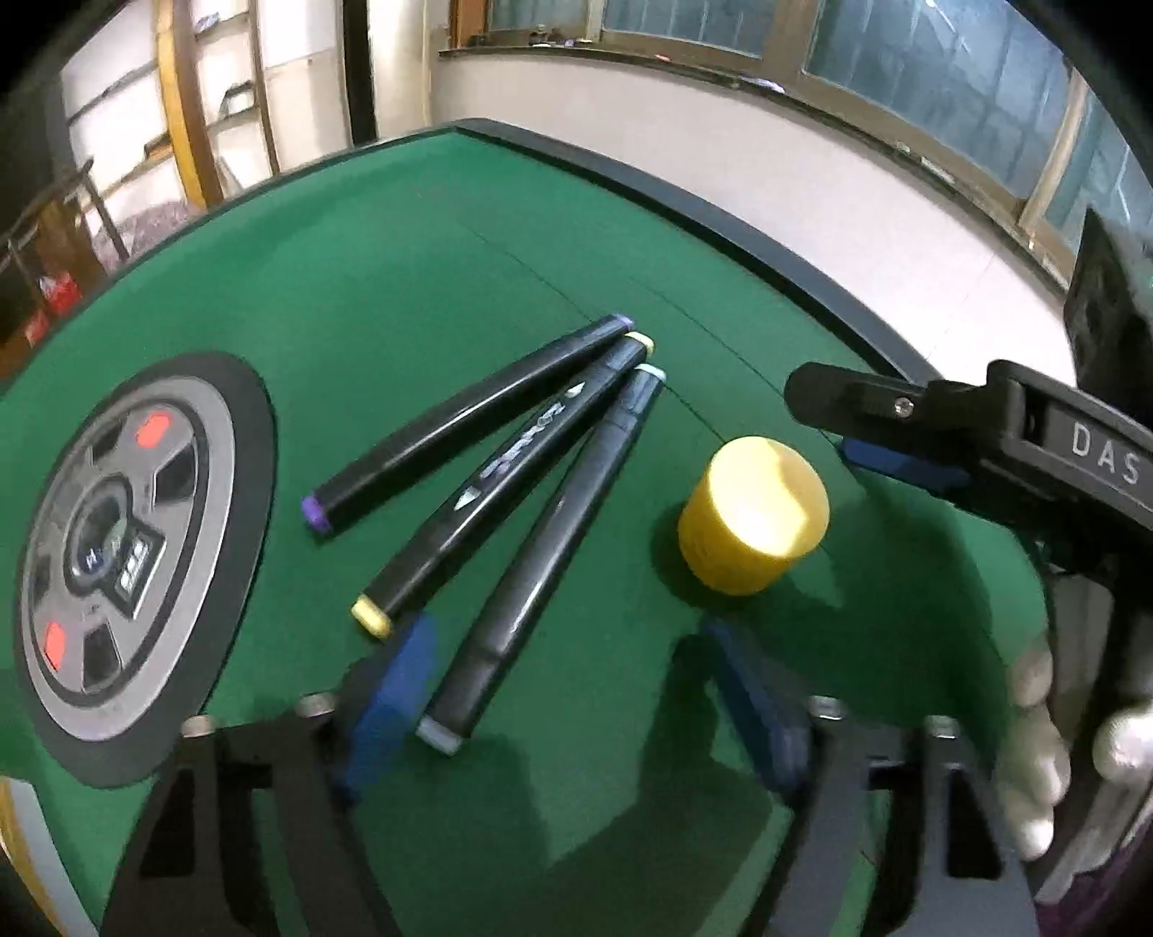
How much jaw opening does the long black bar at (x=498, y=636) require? Approx. 15 mm
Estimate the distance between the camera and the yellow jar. Approx. 114 mm
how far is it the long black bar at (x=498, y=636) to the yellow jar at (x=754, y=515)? Approx. 77 mm
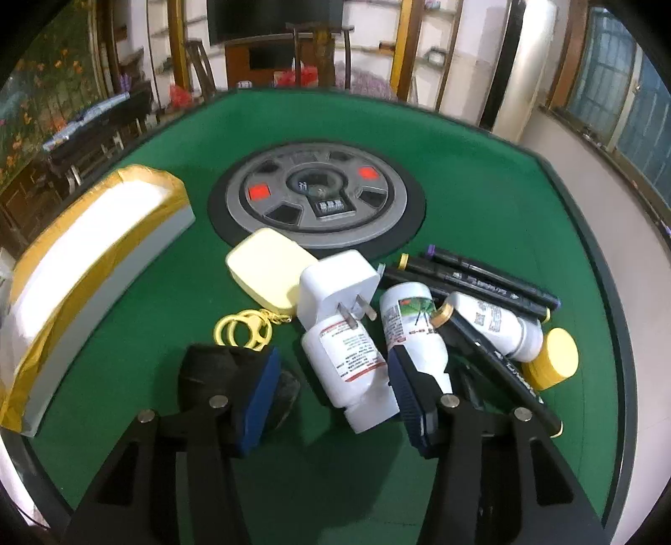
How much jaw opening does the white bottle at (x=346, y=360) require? Approx. 34 mm
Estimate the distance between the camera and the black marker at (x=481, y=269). Approx. 186 mm
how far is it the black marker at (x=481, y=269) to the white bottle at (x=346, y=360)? Approx. 139 mm
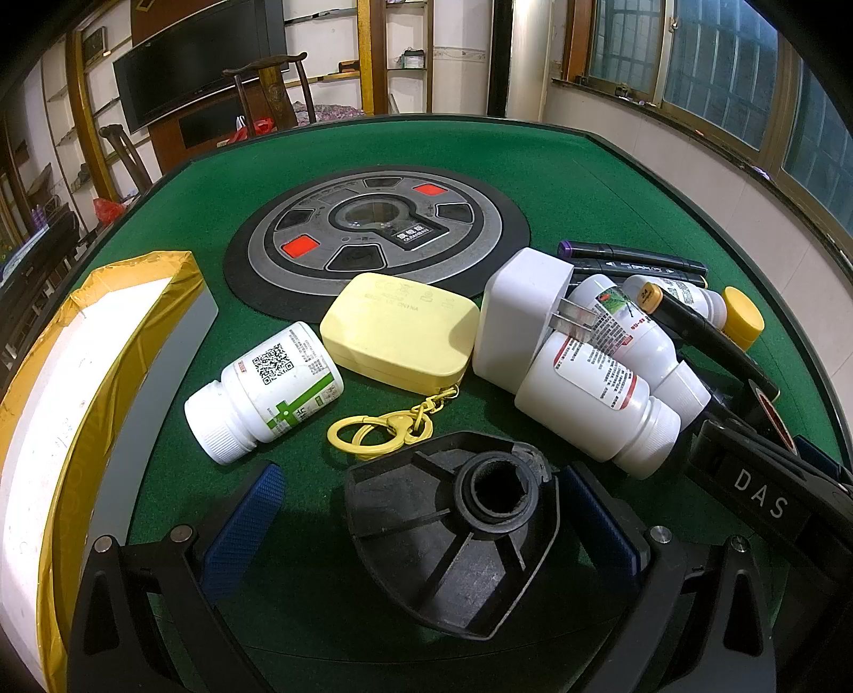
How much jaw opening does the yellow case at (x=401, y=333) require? Approx. 63 mm
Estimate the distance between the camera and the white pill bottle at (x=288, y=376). Approx. 114 mm
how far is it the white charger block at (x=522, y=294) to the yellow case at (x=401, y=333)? Approx. 52 mm
